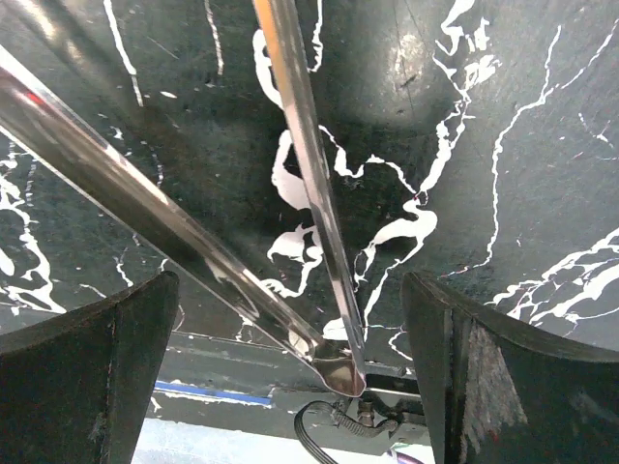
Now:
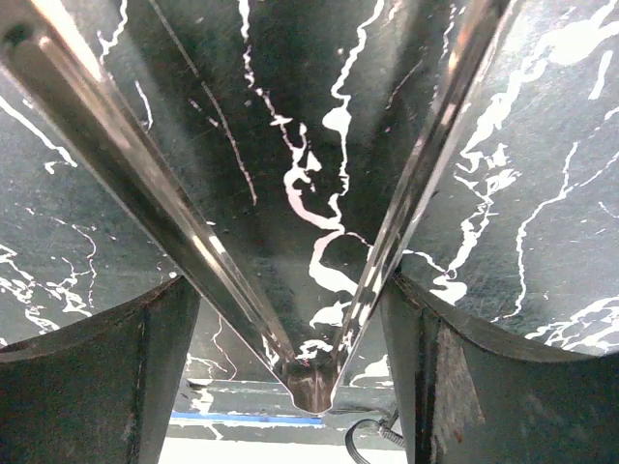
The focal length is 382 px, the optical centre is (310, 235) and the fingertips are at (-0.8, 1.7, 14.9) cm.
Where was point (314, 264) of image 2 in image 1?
[277, 167]
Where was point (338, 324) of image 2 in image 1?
[299, 258]
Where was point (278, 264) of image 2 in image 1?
[238, 163]
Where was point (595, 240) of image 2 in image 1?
[572, 166]
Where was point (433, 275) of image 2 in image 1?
[403, 197]
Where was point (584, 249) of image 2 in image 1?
[560, 179]
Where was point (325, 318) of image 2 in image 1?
[285, 248]
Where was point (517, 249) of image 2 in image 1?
[493, 171]
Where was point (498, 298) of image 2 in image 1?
[469, 238]
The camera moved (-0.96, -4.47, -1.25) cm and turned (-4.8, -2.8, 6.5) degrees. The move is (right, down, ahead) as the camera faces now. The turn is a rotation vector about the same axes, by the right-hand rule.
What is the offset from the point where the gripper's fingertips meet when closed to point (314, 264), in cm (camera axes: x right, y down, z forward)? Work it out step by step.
Match in image 1: (277, 167)
Lens distortion: small
Without the rotation = (277, 167) rotated by (4.8, 2.8, -6.5) degrees = (286, 137)
Shift in y = 137 - 264 = -127 px
Pixels from centre = 137 - 235 = -98 px
Depth = (focal length · move down - pixels from centre · move ahead) / shift = (382 · (-4.47) - (-98) · (-1.25)) / (-127) = (-1707.54 - 122.5) / (-127) = -1830.04 / (-127) = 14.4 cm
Right of the camera = (x - centre x) · depth / focal length = (314 - 310) · 14.4 / 382 = 0.2 cm
Down from the camera = (y - centre y) · depth / focal length = (264 - 235) · 14.4 / 382 = 1.1 cm
From the fingertips = (right, down, depth) - fingertips = (0.2, 1.1, 14.4) - (-0.8, 1.7, 14.9) = (1.0, -0.6, -0.5) cm
Would closing now pinch that exact spot? yes
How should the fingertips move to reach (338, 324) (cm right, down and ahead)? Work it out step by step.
Match in image 1: (299, 258)
Lens distortion: small
Without the rotation = (299, 258) rotated by (4.8, 2.8, -6.5) degrees = (319, 226)
Shift in y = 226 - 324 = -98 px
Pixels from centre = 226 - 235 = -9 px
Depth = (focal length · move down - pixels from centre · move ahead) / shift = (382 · (-4.47) - (-9) · (-1.25)) / (-98) = (-1707.54 - 11.25) / (-98) = -1718.79 / (-98) = 17.5 cm
Right of the camera = (x - centre x) · depth / focal length = (338 - 310) · 17.5 / 382 = 1.3 cm
Down from the camera = (y - centre y) · depth / focal length = (324 - 235) · 17.5 / 382 = 4.1 cm
From the fingertips = (right, down, depth) - fingertips = (1.3, 4.1, 17.5) - (-0.8, 1.7, 14.9) = (2.1, 2.4, 2.6) cm
Would closing now pinch that exact spot? no
